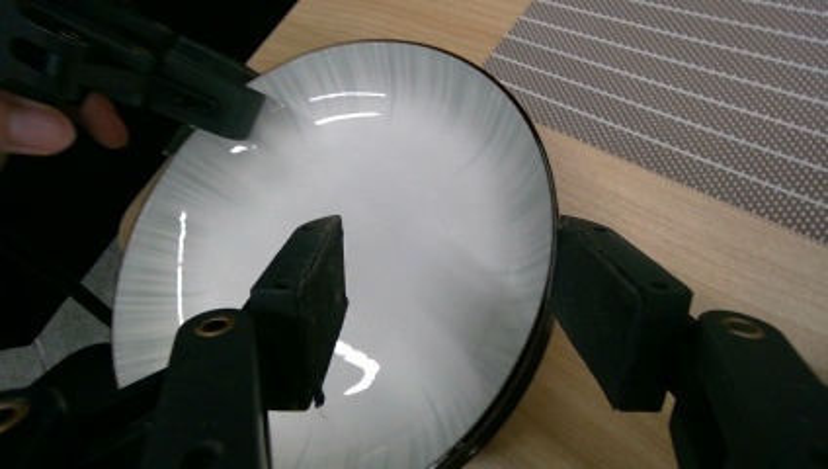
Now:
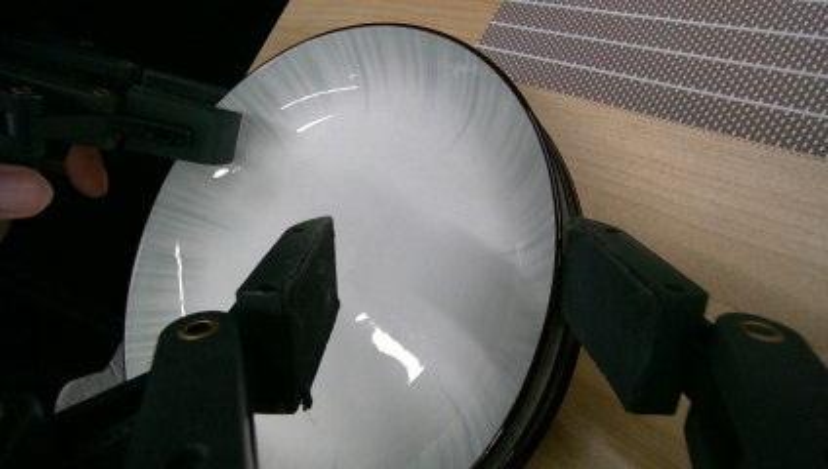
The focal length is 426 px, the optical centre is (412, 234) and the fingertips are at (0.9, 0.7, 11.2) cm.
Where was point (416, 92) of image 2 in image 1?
[440, 112]
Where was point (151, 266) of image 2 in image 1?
[154, 226]
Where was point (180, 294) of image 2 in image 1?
[179, 257]
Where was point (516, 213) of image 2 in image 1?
[515, 239]
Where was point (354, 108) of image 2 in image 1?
[377, 113]
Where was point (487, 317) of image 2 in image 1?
[473, 328]
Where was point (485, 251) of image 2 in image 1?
[480, 268]
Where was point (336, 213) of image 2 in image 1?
[345, 210]
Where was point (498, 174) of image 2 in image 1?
[504, 200]
